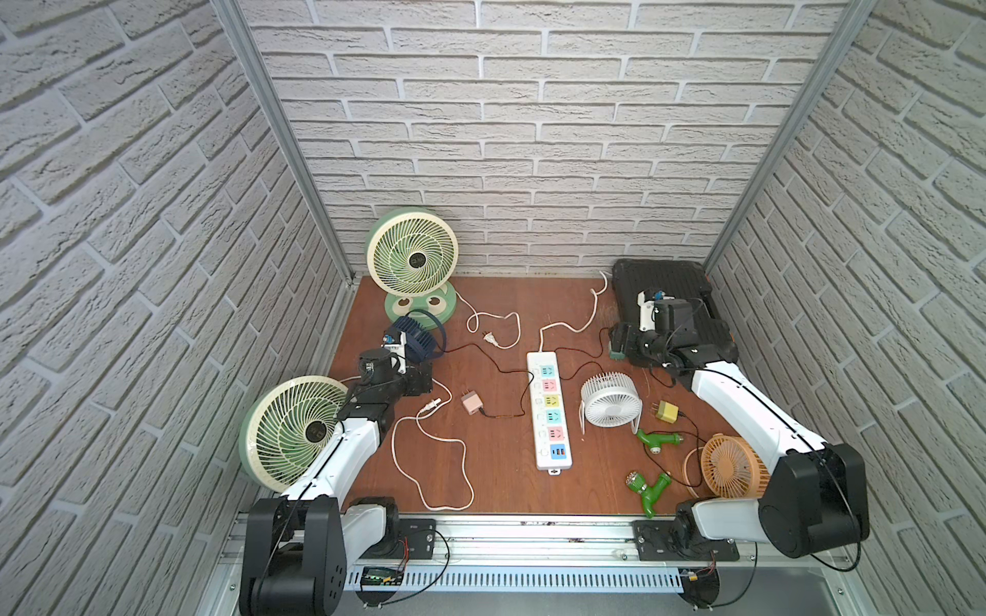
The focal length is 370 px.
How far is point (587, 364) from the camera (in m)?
1.022
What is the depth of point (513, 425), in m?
0.918
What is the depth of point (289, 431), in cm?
73.2
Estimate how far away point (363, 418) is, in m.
0.604
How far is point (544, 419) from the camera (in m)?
0.894
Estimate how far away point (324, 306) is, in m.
1.132
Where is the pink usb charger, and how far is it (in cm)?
(471, 400), 92.7 cm
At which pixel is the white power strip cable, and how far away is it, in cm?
(599, 293), 118.2 cm
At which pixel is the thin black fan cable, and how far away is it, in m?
(461, 347), 1.020 m
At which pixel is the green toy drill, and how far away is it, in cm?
(632, 483), 80.1 cm
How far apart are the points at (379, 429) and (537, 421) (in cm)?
39.6
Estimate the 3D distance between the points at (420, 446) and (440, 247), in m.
0.492
